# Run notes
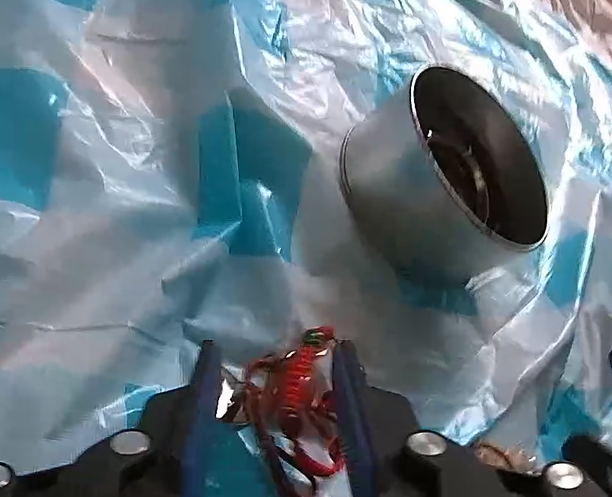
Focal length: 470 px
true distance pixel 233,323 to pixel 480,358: 0.125 m.
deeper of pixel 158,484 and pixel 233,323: Pixel 233,323.
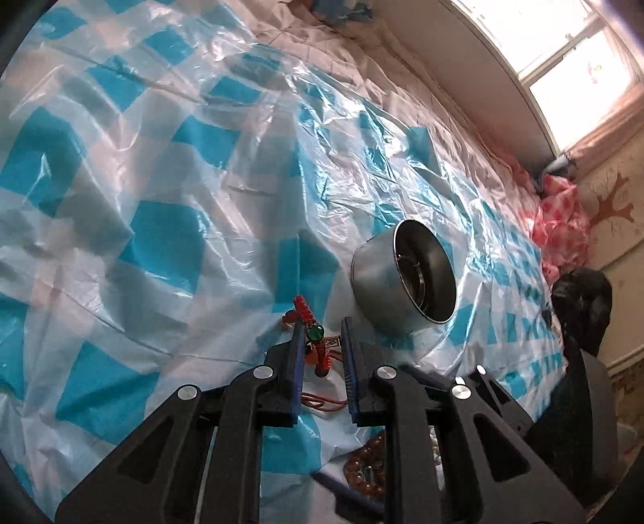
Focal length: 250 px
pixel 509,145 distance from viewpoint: 0.918 m.
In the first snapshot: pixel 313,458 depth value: 0.139 m.
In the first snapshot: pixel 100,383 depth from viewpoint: 0.123 m.
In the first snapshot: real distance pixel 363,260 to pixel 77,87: 0.133 m.
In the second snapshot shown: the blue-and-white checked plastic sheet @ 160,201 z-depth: 0.136 m.
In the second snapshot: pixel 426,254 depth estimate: 0.238 m.
